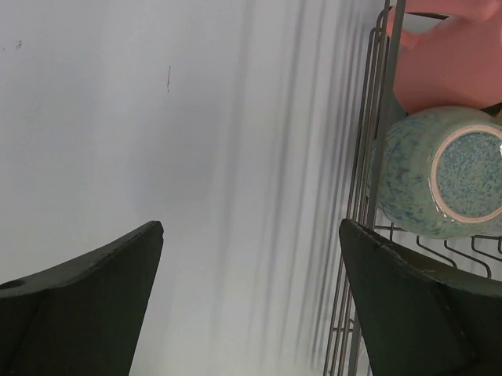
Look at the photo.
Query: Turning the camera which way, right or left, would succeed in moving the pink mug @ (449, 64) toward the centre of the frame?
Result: Right
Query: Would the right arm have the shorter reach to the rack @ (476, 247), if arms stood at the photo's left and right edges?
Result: Yes
